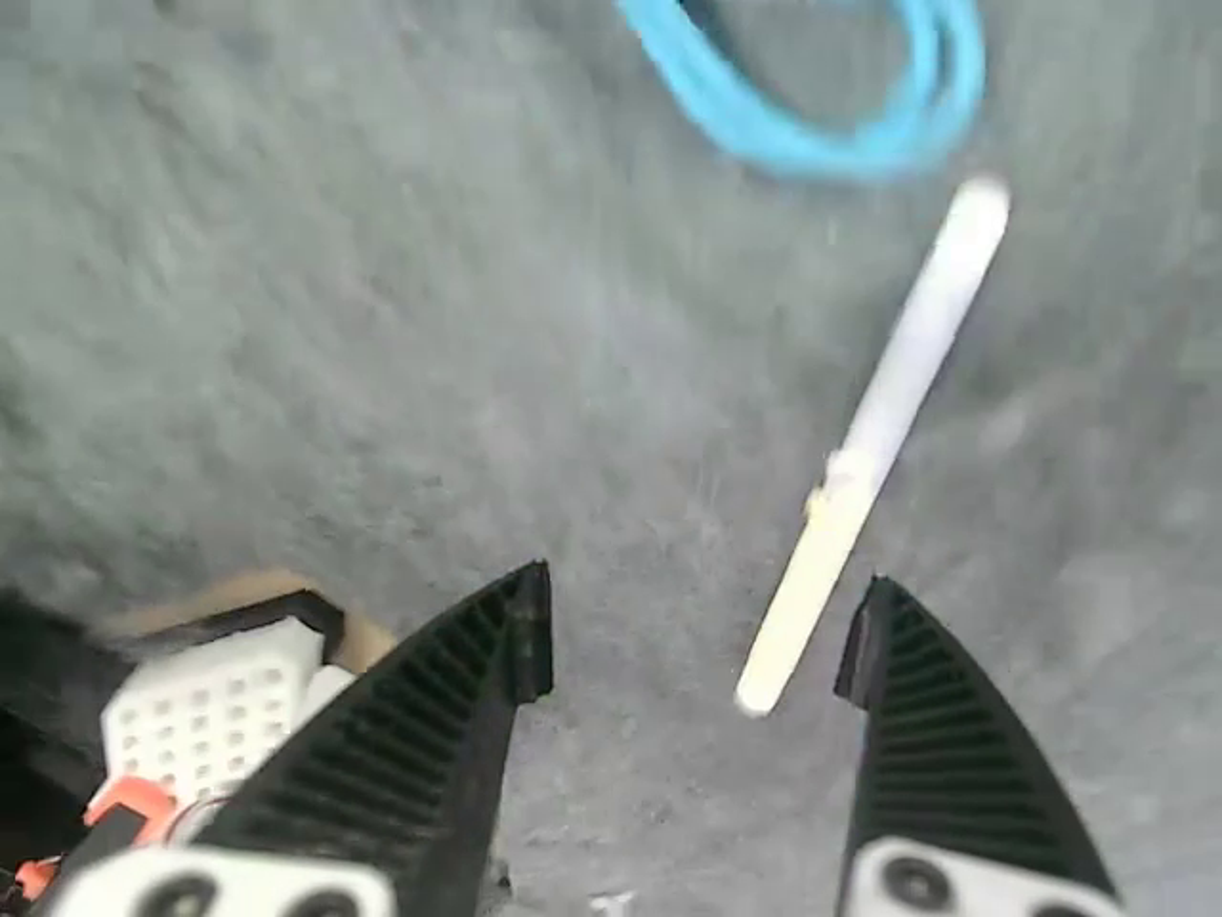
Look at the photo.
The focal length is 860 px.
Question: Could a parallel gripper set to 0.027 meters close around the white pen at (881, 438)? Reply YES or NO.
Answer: YES.

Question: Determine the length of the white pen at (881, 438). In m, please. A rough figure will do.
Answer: 0.15

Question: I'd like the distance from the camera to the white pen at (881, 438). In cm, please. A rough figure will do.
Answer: 20

